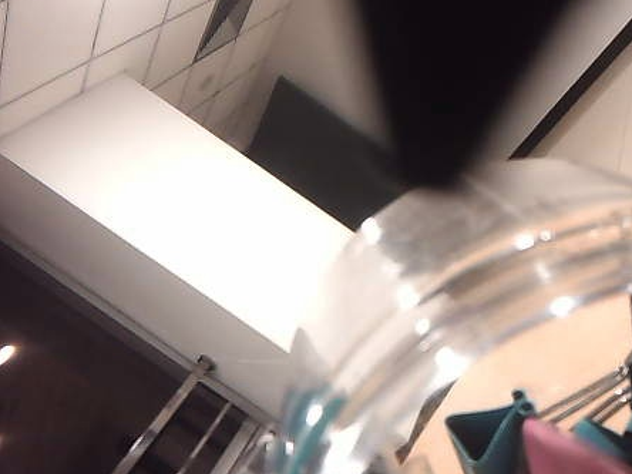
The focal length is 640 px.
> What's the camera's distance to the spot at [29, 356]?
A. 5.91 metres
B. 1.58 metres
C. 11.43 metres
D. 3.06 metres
D. 3.06 metres
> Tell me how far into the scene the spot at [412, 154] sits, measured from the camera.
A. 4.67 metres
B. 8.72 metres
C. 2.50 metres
A. 4.67 metres
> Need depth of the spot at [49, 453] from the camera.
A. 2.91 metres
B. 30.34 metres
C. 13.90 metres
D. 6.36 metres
A. 2.91 metres
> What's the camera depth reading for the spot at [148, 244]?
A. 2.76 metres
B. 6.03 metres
A. 2.76 metres
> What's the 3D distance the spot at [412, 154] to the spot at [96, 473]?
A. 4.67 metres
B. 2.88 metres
B. 2.88 metres
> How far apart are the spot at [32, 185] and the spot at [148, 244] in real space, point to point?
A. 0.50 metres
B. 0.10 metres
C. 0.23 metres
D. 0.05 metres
A. 0.50 metres
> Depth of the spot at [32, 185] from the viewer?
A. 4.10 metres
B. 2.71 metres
B. 2.71 metres
